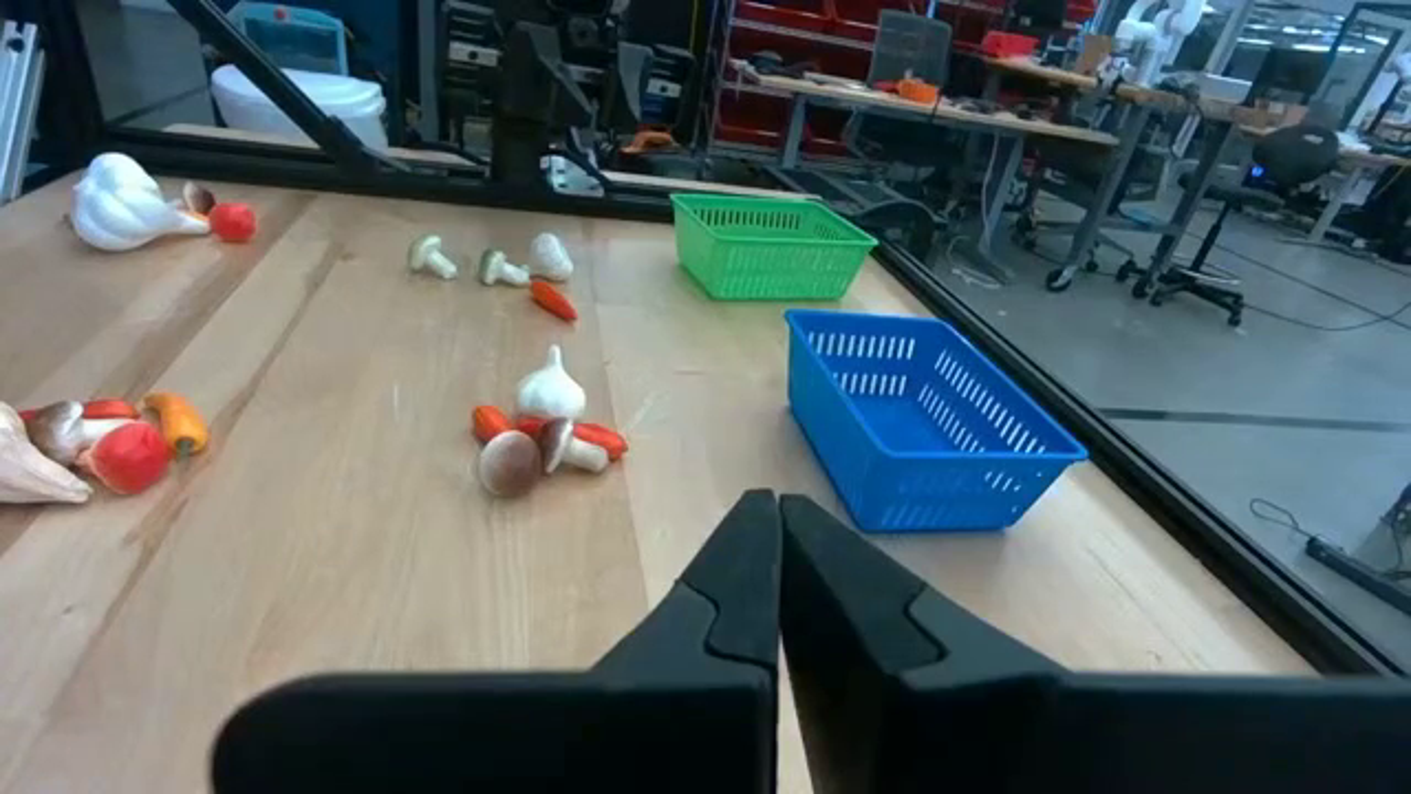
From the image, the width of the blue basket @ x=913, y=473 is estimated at 135 mm.
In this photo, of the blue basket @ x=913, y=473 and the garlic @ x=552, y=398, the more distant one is the garlic.
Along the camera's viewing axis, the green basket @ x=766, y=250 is 556 mm out.
